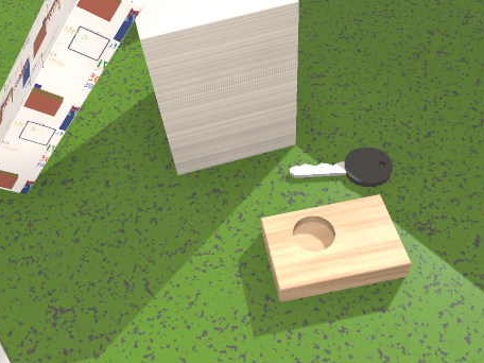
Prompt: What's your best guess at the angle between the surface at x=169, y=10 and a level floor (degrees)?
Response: 0

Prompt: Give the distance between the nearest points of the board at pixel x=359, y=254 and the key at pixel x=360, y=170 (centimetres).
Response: 1.5

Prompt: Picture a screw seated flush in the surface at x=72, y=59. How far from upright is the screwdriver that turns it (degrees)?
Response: 90

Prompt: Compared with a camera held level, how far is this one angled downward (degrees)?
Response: 51

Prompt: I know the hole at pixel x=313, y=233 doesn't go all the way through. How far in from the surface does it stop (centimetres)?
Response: 0.6

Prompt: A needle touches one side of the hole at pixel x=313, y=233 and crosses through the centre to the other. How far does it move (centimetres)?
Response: 2.1

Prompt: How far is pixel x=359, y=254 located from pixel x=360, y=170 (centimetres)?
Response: 6.2

